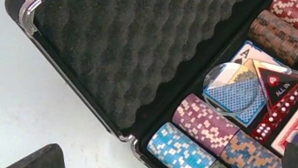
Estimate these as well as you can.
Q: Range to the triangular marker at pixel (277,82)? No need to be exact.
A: 428 millimetres
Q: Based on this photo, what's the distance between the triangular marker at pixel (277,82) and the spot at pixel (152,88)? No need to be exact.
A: 145 millimetres
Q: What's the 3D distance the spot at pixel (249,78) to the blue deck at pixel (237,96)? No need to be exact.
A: 27 millimetres
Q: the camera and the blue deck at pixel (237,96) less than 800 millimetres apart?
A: yes
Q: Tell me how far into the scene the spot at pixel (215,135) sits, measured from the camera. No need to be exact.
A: 396 millimetres
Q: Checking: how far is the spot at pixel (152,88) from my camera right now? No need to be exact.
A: 418 millimetres
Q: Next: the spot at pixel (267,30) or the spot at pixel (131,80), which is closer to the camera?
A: the spot at pixel (131,80)
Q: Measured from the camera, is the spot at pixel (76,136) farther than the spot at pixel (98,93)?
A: yes
